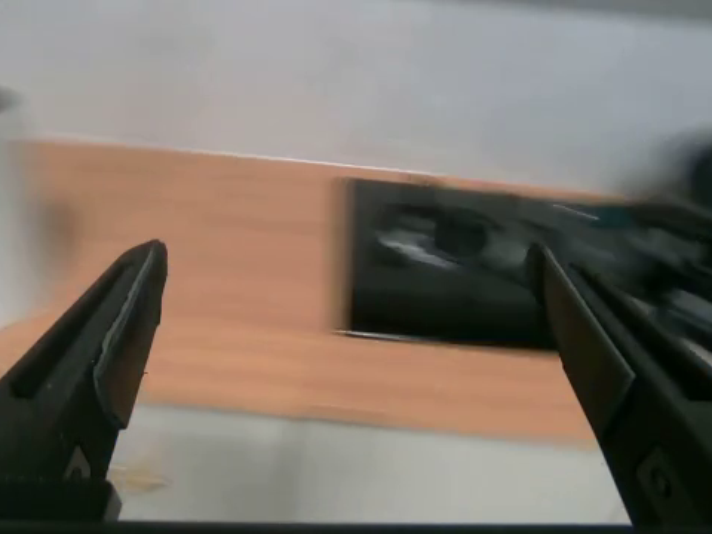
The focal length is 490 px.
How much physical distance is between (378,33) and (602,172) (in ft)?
1.60

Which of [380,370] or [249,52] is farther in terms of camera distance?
[249,52]

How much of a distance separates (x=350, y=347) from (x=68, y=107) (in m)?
0.76

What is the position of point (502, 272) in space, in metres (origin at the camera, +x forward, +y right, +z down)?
(0.567, 0.164, 0.006)

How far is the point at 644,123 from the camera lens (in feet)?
2.91

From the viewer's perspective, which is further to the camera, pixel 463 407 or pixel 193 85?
pixel 193 85

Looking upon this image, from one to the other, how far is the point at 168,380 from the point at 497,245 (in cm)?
41.2

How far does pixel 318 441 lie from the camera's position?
0.48 metres

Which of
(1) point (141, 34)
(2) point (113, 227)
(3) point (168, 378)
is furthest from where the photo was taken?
(1) point (141, 34)

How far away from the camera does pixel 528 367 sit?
0.45 m

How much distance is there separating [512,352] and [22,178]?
0.48 metres

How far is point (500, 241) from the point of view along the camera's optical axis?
61.6cm

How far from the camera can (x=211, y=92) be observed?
835 millimetres

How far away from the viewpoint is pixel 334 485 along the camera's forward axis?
0.54 metres

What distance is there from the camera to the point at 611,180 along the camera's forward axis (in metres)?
0.94

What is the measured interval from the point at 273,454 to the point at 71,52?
29.68 inches

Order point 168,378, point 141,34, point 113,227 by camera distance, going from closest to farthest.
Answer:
point 168,378 → point 113,227 → point 141,34

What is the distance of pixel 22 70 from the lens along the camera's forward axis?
807mm

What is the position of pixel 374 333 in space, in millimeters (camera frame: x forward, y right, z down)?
(463, 17, 62)

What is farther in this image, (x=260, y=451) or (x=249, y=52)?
(x=249, y=52)

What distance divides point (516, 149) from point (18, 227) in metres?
0.79

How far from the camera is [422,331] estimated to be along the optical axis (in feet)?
1.55

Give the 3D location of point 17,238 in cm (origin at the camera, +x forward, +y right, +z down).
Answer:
(42.5, -31.5, -2.7)
